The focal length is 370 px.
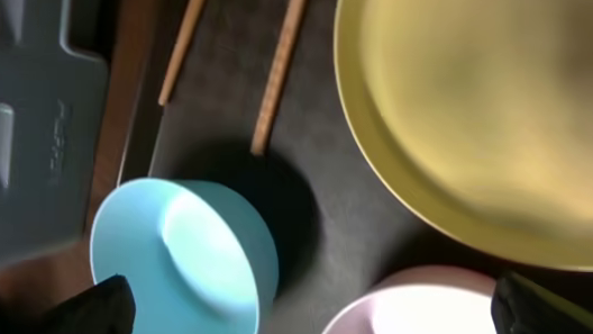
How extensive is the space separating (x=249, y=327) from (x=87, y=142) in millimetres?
180

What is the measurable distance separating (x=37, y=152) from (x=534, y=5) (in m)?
0.294

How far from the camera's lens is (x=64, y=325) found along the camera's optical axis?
0.239ft

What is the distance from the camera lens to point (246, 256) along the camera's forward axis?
17.6cm

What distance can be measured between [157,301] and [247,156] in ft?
0.389

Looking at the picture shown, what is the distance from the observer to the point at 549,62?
152 millimetres

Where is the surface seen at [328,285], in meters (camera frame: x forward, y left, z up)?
(0.214, -0.019, -0.070)

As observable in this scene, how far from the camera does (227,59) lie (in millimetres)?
219

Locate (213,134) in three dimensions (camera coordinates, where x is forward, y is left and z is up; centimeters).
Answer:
(23.2, 5.2, 2.0)

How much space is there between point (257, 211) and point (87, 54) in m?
0.154

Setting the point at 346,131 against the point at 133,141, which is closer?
the point at 346,131

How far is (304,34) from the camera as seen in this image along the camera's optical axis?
19.7 centimetres

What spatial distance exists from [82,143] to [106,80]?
0.050m

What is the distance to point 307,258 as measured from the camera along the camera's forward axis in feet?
0.711

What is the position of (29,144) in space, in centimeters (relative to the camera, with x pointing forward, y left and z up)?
(23.8, 17.3, 1.4)

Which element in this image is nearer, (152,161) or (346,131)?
(346,131)

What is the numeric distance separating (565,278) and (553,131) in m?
0.068

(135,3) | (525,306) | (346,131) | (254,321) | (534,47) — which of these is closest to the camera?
(525,306)

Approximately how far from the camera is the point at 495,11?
15.7 centimetres

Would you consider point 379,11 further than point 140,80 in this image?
No

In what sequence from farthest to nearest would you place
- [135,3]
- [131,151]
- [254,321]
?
[131,151]
[135,3]
[254,321]

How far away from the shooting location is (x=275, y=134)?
0.699 ft

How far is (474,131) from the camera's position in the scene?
0.550 ft
